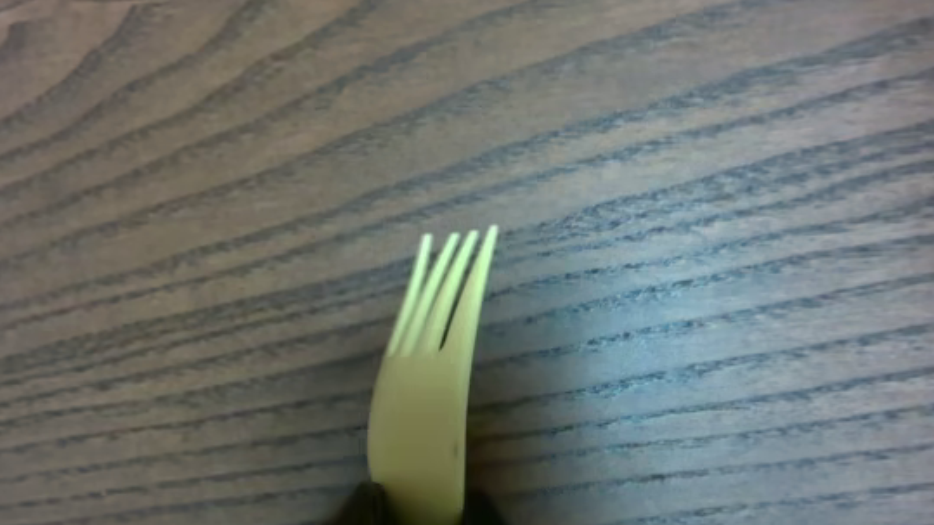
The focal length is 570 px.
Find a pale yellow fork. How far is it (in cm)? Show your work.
Position in the image: (420, 395)
Endpoints: (371, 414), (464, 424)
Apparent span = sqrt((464 - 371)**2 + (424 - 414)**2) = 94 px
Actual span ~ 1.7 cm
Depth = focal length * actual span / apparent span = 570 * 1.7 / 94 = 10.3 cm
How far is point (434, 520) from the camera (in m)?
0.097
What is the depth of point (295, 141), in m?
0.116
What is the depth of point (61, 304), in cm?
11.7
